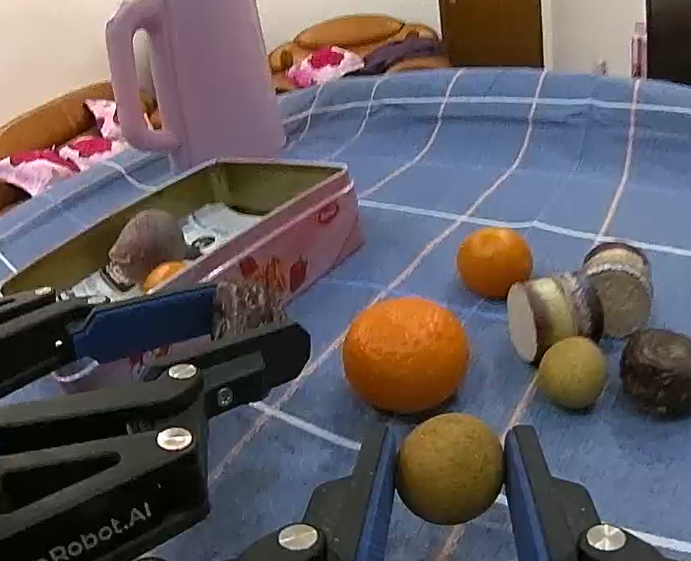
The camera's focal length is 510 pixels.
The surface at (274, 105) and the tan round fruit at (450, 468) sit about 20.1 inches from each other.
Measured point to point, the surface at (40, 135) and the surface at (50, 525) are 123.8 inches apart.
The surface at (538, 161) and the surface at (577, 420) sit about 10.7 inches from each other.
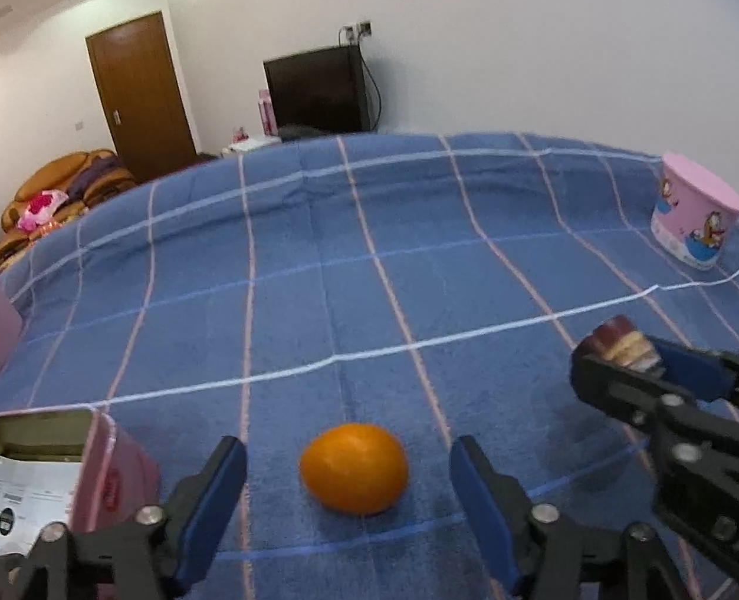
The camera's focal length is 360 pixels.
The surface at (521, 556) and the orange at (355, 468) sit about 2.6 inches from each other.
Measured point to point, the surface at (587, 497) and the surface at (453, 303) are 5.2 inches apart.
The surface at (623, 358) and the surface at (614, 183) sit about 11.4 inches from each other.
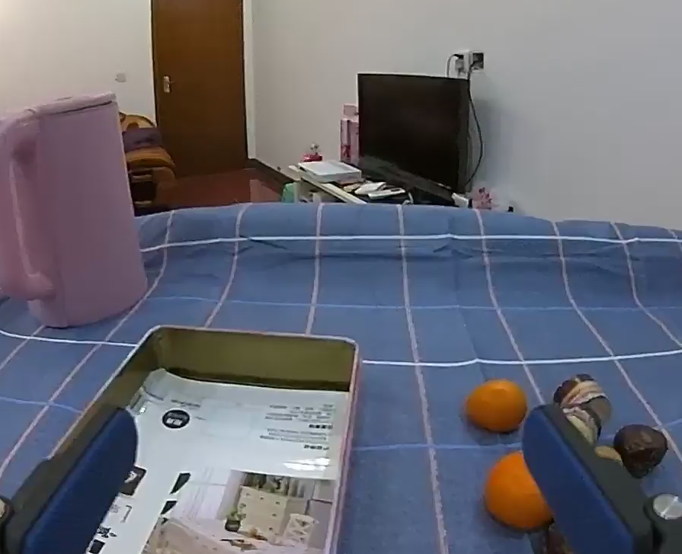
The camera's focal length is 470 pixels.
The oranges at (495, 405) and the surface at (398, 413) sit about 2.6 inches from each other.
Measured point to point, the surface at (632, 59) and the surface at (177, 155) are 156.9 inches apart.
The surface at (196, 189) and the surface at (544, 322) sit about 151.6 inches from each other.
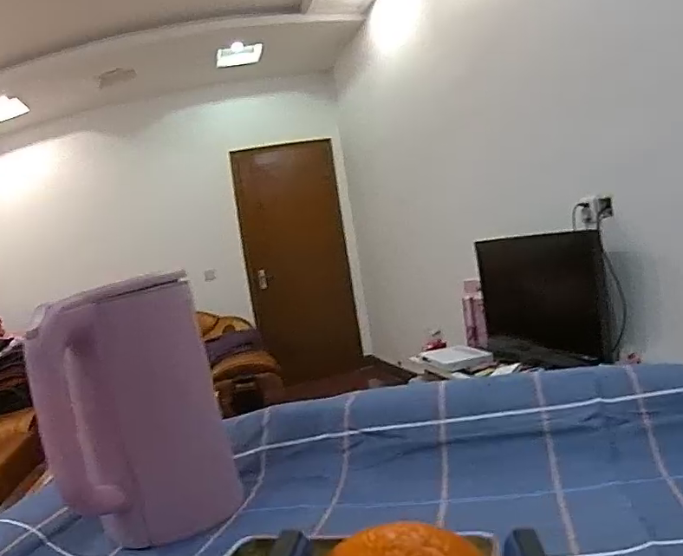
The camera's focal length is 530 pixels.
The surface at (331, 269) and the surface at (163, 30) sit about 97.7 inches from each other.
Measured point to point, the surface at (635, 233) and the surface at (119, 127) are 161.6 inches apart.
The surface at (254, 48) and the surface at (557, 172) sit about 115.2 inches from each other.
